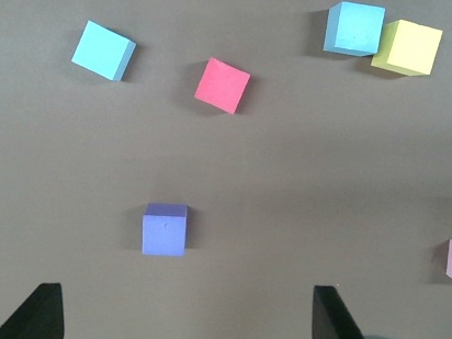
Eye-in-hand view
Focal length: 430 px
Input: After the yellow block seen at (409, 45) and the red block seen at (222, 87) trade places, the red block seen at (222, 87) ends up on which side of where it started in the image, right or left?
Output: Right
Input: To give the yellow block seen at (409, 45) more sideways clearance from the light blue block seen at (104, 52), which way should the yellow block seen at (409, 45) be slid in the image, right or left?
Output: Right
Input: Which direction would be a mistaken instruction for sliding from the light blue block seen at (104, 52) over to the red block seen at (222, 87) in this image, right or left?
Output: Left
